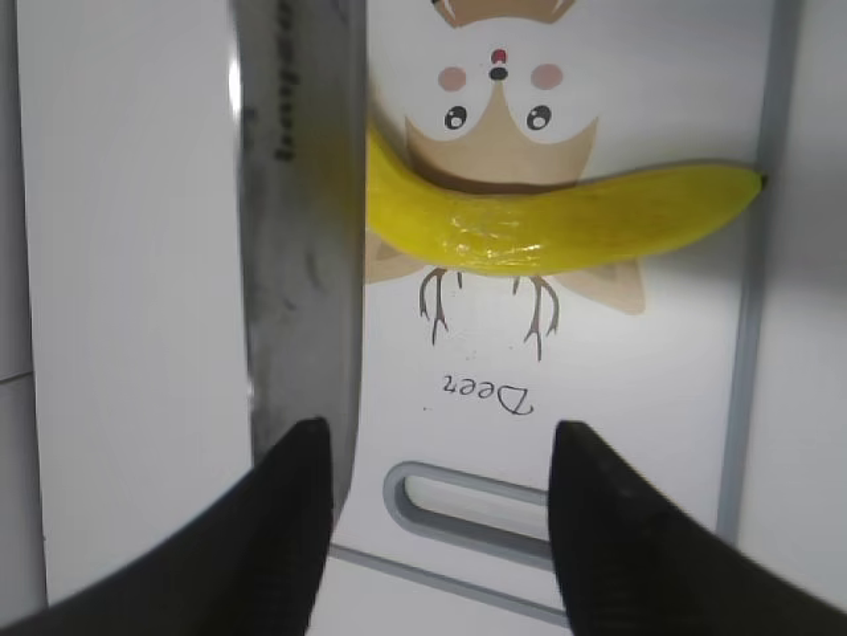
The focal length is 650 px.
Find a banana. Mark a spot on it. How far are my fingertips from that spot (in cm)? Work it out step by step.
Where the fingertips would meet: at (436, 468), depth ≈ 12.0 cm
Banana: at (645, 212), depth ≈ 24.1 cm
Forward = object depth − fingertip depth = 24.1 − 12.0 = 12.1 cm
Right of the fingertips ≈ 7.9 cm
Down from the fingertips ≈ -6.3 cm
Straight-line distance = √(forward² + right² + down²) = √(12.1² + 7.9² + (-6.3)²) = 15.8 cm
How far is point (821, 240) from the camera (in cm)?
25.4
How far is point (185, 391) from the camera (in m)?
0.40
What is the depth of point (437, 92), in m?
0.30
